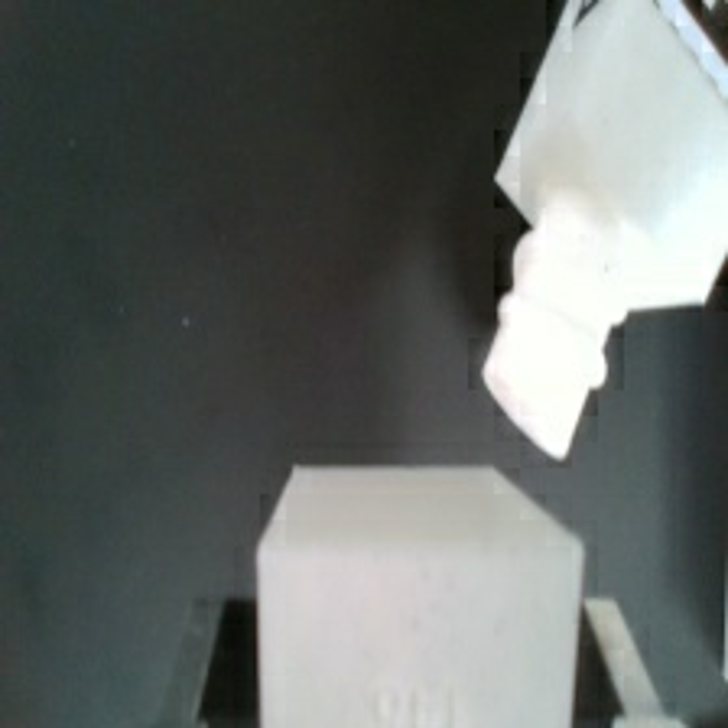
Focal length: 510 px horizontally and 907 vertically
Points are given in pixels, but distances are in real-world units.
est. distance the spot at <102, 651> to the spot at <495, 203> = 0.13 metres
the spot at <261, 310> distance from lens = 0.14 metres
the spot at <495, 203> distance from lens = 0.13 metres
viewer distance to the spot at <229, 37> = 0.13 metres
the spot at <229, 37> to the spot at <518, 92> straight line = 0.07 metres
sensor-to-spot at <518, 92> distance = 0.13 metres
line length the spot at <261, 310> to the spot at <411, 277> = 0.04 metres
